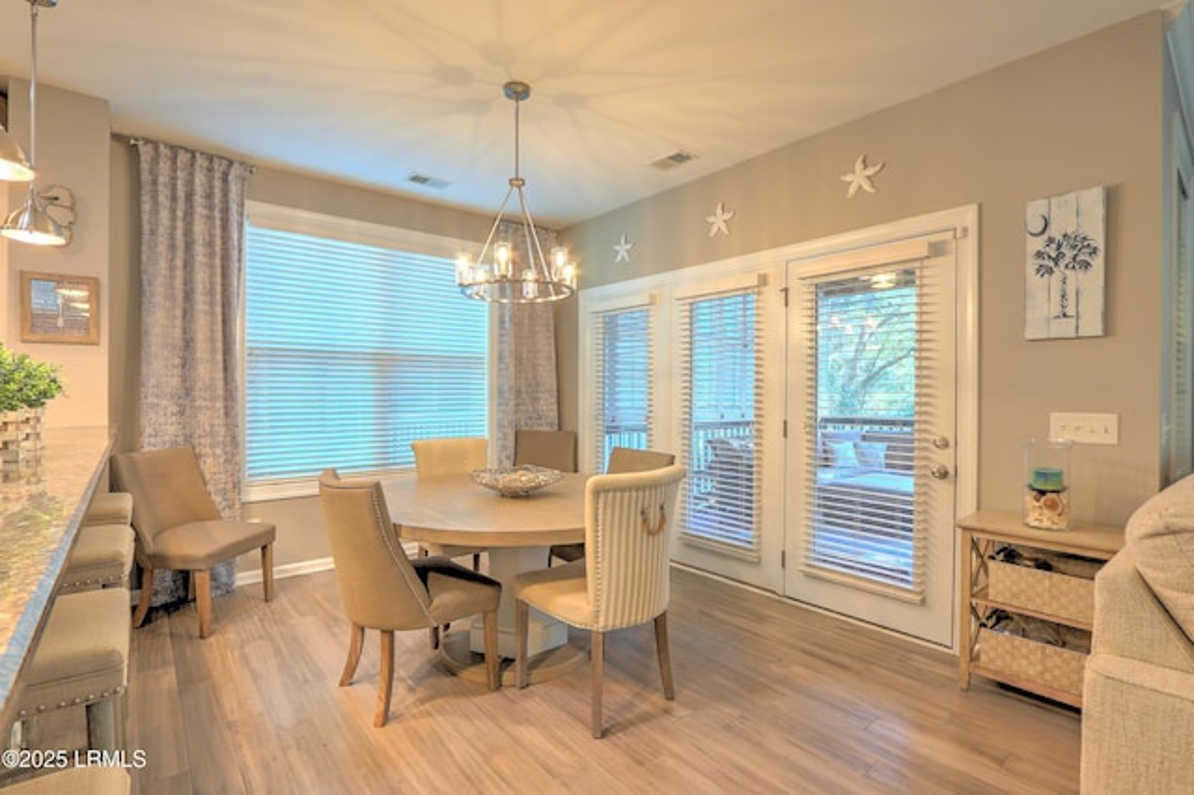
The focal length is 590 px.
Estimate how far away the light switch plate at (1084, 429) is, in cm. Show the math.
Edges: (1048, 427), (1118, 429)
True span ~ 29.0 cm
Apparent span = sqrt((1118 - 1048)**2 + (429 - 427)**2) = 70 px
Depth = focal length * true span / apparent span = 590 * 29.0 / 70 = 244.4 cm
